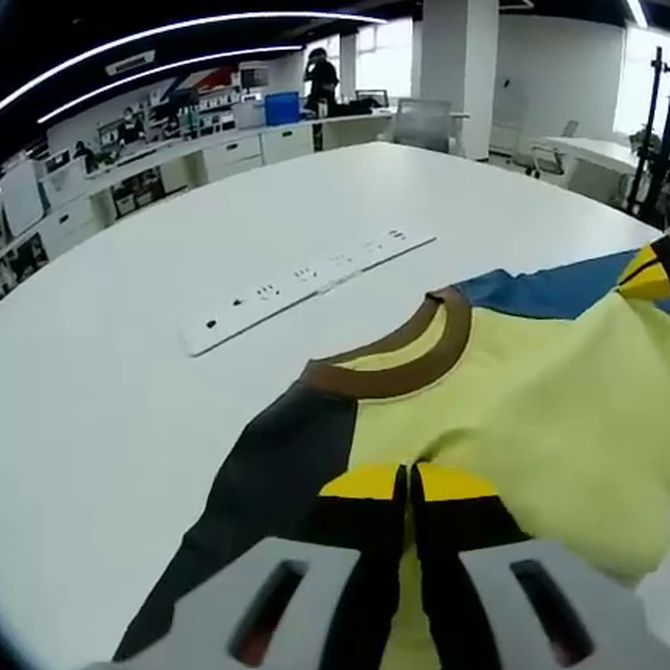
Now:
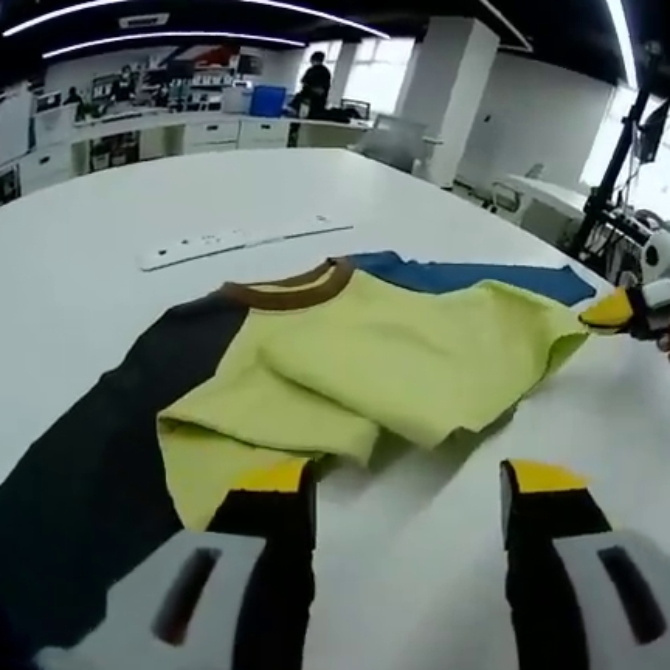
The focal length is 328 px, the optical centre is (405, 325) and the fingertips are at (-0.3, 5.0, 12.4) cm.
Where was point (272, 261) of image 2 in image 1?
[357, 312]
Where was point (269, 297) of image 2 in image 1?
[378, 376]
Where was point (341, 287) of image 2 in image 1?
[465, 339]
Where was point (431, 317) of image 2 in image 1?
[579, 357]
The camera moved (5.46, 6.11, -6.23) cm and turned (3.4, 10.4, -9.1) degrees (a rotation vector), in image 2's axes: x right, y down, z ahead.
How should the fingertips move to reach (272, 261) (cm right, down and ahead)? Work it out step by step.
Match in image 1: (357, 312)
Lens distortion: too large to triangulate
Estimated depth: about 32.1 cm
Right of the camera: about -14.0 cm
Down from the camera: about -6.7 cm
From the fingertips = (right, down, depth) - fingertips = (-14.0, -6.7, 32.1) - (-0.3, 5.0, 12.4) = (-13.7, -11.7, 19.7) cm
Between the fingers? no
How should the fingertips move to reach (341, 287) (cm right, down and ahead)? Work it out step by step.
Match in image 1: (465, 339)
Lens distortion: small
With the camera's turn undone = (465, 339) rotated by (-3.4, -10.4, 9.1) degrees = (401, 363)
Parallax in y = 363 - 287 = 76 px
Pixels from centre = 363 - 325 = 38 px
Depth = (focal length * move down - pixels from centre * move ahead) / parallax = (328 * 6.11 - 38 * (-6.23)) / 76 = (2004.08 - (-236.74)) / 76 = 2240.82 / 76 = 29.5 cm
Right of the camera = (x - centre x) * depth / focal length = (341 - 405) * 29.5 / 328 = -5.8 cm
Down from the camera = (y - centre y) * depth / focal length = (287 - 325) * 29.5 / 328 = -3.4 cm
From the fingertips = (right, down, depth) - fingertips = (-5.8, -3.4, 29.5) - (-0.3, 5.0, 12.4) = (-5.5, -8.4, 17.1) cm
Between the fingers? no
